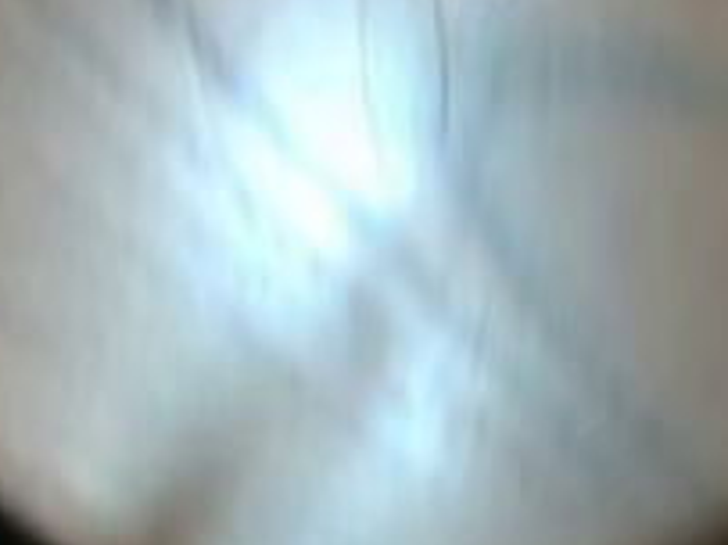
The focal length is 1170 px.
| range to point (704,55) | 19.4 centimetres |
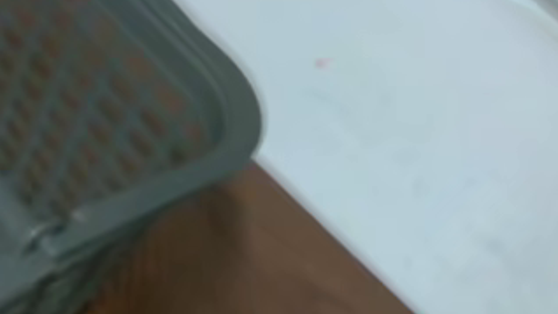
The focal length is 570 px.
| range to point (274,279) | 63.1 centimetres |
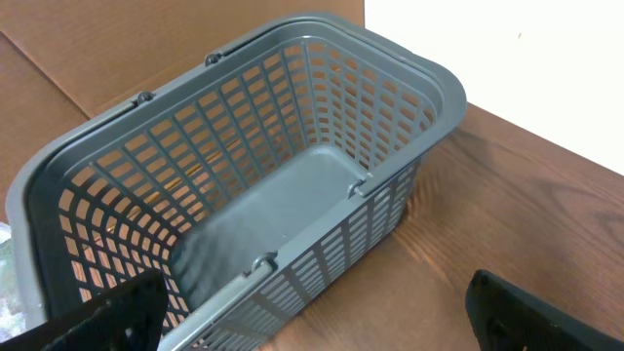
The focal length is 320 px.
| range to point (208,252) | 54.3 centimetres |
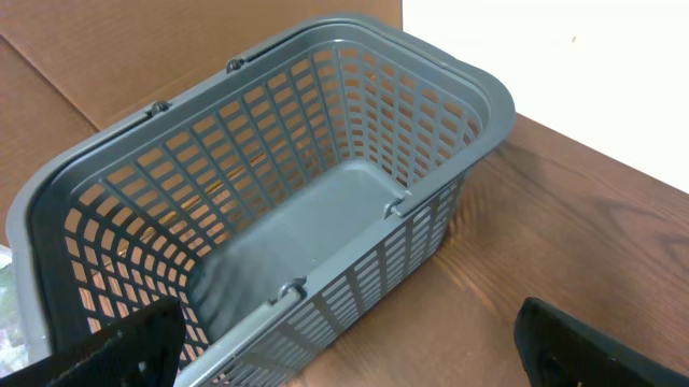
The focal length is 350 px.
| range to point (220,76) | 39.8 centimetres |
